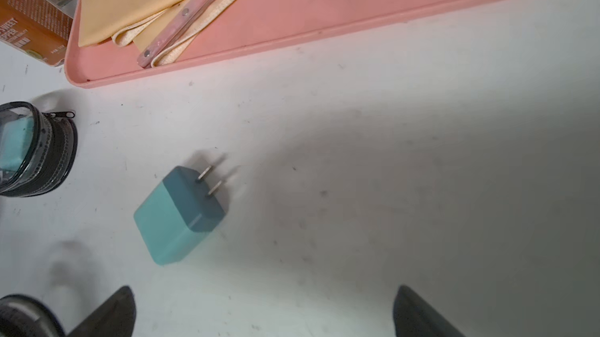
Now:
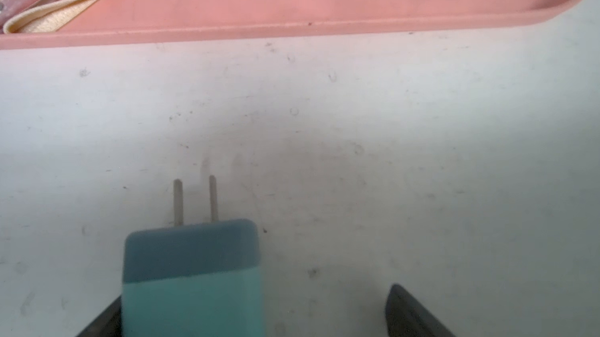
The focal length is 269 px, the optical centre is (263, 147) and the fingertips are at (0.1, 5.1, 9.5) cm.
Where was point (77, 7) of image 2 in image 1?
[184, 44]
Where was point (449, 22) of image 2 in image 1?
[435, 9]
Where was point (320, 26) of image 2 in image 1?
[328, 32]
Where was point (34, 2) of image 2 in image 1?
[163, 46]
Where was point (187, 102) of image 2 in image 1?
[247, 98]
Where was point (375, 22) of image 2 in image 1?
[372, 21]
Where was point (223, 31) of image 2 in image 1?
[266, 46]
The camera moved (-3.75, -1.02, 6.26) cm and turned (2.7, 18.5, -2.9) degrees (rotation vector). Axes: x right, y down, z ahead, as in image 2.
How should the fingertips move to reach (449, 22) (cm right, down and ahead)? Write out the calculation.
Same point in image 1: (435, 9)
Lens distortion: small
With the camera's turn undone = (435, 9) rotated by (-2.7, -18.5, 2.9) degrees = (334, 47)
Disparity in x = 334 - 449 = -115 px
Pixels from centre = 334 - 263 = 71 px
Depth = (focal length · move right - pixels from centre · move ahead) / disparity = (269 · (-3.75) - 71 · 6.26) / (-115) = (-1008.75 - 444.46) / (-115) = -1453.21 / (-115) = 12.6 cm
Right of the camera ≈ 8.7 cm
Down from the camera ≈ -5.4 cm
Offset = (right, down, depth) - fingertips = (8.7, -5.4, 12.6) - (0.1, 5.1, 9.5) = (8.6, -10.5, 3.1) cm
If I closed now, would that point be between the fingertips? no
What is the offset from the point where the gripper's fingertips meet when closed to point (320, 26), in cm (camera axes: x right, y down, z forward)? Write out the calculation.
Same point in image 1: (328, 32)
Lens distortion: small
With the camera's turn undone = (328, 32) rotated by (-2.7, -18.5, 2.9) degrees = (245, 51)
Disparity in x = 245 - 320 = -75 px
Pixels from centre = 245 - 263 = -18 px
Depth = (focal length · move right - pixels from centre · move ahead) / disparity = (269 · (-3.75) - (-18) · 6.26) / (-75) = (-1008.75 - (-112.68)) / (-75) = -896.07 / (-75) = 11.9 cm
Right of the camera ≈ 2.5 cm
Down from the camera ≈ -5.0 cm
Offset = (right, down, depth) - fingertips = (2.5, -5.0, 11.9) - (0.1, 5.1, 9.5) = (2.4, -10.1, 2.4) cm
If I closed now, would that point be between the fingertips? no
